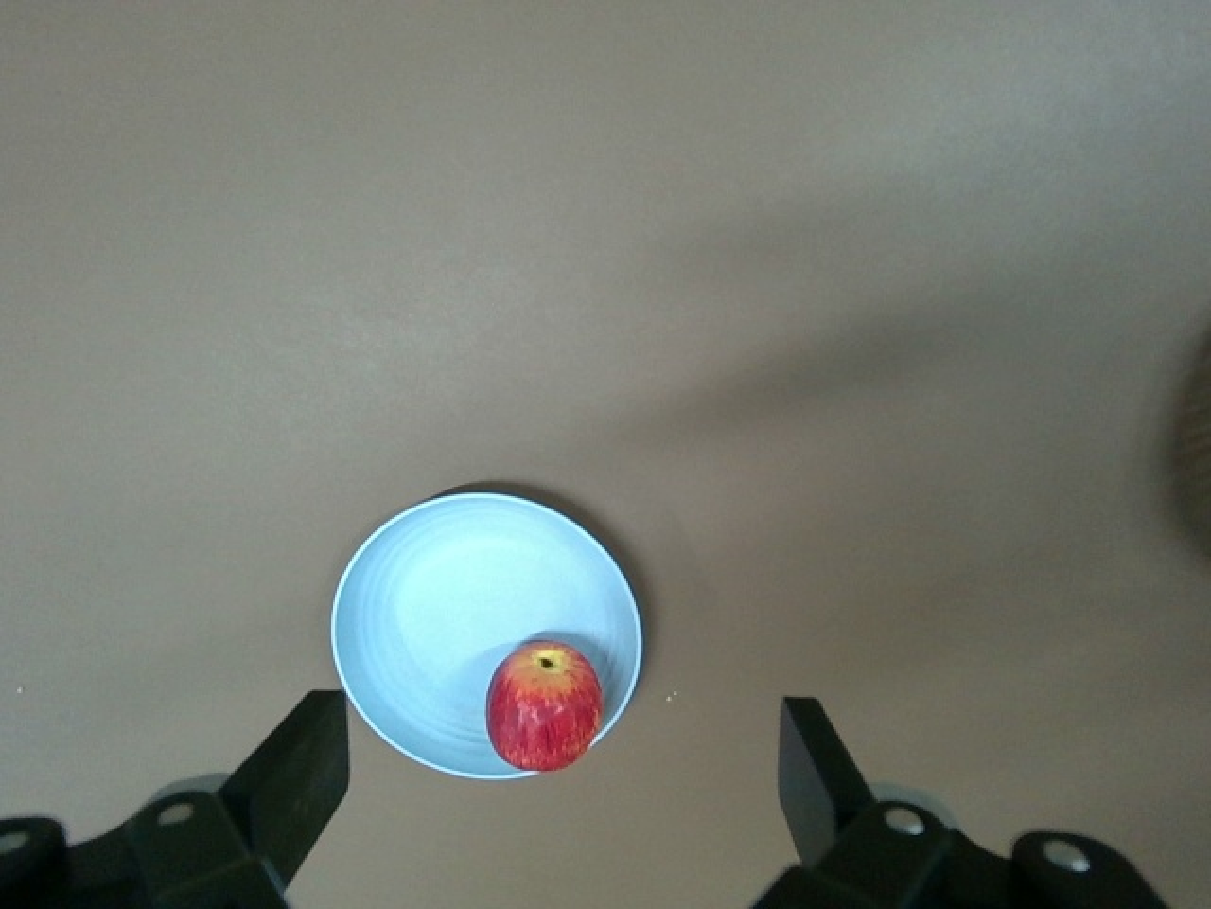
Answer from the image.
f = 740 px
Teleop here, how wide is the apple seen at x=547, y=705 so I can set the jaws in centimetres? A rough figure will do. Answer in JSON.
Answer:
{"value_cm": 7}
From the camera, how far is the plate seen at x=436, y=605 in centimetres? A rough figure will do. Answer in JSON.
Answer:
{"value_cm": 48}
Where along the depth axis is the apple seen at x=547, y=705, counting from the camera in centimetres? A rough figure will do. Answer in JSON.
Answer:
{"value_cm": 43}
